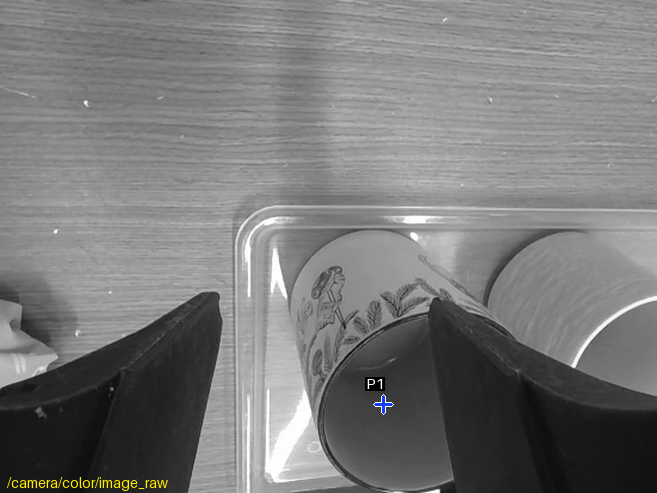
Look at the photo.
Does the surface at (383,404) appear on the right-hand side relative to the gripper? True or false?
true

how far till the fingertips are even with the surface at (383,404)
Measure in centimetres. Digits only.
2.6

